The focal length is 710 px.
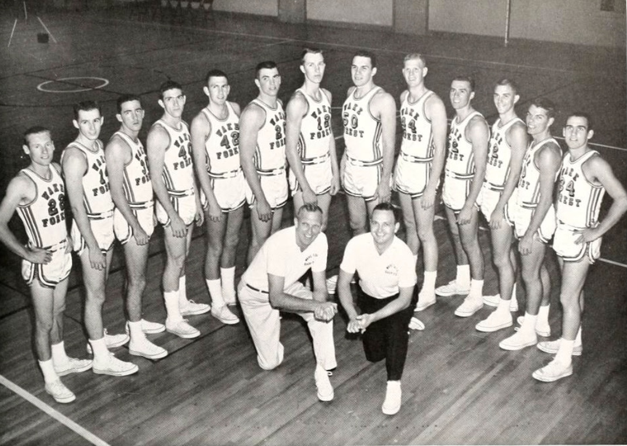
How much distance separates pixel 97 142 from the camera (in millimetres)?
5266

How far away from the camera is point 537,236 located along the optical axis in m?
5.40

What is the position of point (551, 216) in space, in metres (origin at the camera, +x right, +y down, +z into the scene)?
(1.81, -0.05, 5.41)

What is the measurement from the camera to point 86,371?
217 inches

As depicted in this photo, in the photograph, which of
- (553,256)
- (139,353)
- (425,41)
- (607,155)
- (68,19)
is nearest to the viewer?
(139,353)

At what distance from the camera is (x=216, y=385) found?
534 cm

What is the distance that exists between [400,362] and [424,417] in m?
0.41

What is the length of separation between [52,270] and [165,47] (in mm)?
16238

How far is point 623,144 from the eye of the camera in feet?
36.7

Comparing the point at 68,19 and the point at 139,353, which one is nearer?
the point at 139,353

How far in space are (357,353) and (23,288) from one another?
3.42m

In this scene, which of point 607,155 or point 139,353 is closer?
point 139,353

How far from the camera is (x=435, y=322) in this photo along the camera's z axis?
6180 mm

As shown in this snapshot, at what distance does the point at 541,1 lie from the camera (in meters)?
18.2

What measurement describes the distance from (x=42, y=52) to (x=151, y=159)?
52.6 feet

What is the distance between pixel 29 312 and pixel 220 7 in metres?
20.6

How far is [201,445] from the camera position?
465 cm

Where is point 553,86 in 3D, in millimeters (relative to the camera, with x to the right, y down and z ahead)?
(4965, -2828, 14727)

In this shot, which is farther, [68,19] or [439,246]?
[68,19]

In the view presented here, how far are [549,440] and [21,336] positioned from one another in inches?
169

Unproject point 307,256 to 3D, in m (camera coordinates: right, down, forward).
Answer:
(-0.05, 0.24, 5.16)

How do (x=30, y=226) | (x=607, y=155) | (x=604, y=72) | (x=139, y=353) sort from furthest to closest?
(x=604, y=72), (x=607, y=155), (x=139, y=353), (x=30, y=226)

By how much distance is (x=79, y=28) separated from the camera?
23.2 m
